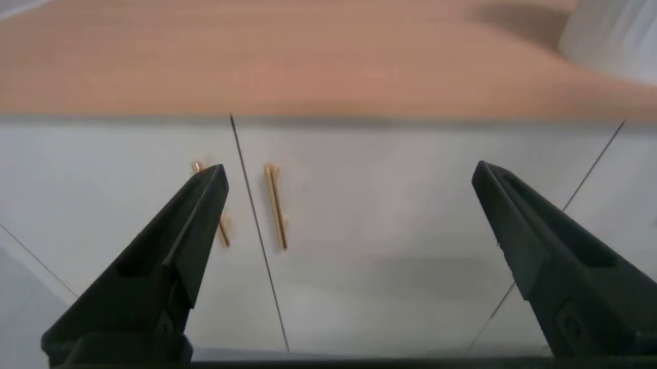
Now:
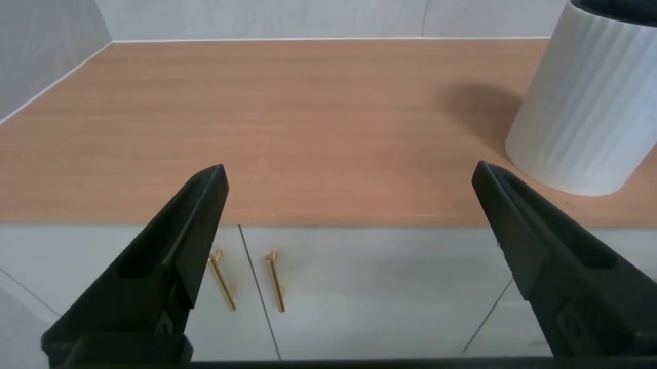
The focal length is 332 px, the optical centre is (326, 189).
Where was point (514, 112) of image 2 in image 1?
[564, 22]
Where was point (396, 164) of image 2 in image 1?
[425, 60]
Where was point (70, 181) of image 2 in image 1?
[38, 80]
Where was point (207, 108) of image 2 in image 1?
[206, 24]
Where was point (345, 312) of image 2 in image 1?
[360, 262]
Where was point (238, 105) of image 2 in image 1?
[241, 21]
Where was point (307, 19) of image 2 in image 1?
out of view
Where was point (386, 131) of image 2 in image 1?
[411, 37]
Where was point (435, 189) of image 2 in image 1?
[476, 79]
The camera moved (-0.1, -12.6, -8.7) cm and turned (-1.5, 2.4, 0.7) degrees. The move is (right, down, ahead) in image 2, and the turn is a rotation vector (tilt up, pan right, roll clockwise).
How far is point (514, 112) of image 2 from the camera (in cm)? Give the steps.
Match in image 1: (564, 22)
Lens distortion: too large to triangulate
Depth by eye ≈ 56.4 cm
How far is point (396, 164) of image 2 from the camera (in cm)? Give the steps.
Match in image 1: (425, 60)
Lens distortion: small
Without the rotation = (425, 60) rotated by (1.5, -2.4, -0.7) degrees = (409, 50)
Parallax in y = 50 - 164 = -114 px
Pixels from centre = 50 - 189 = -139 px
Depth = (focal length · move down - pixels from centre · move ahead) / parallax = (332 · (-12.6) - (-139) · (-8.7)) / (-114) = (-4183.2 - 1209.3) / (-114) = -5392.5 / (-114) = 47.3 cm
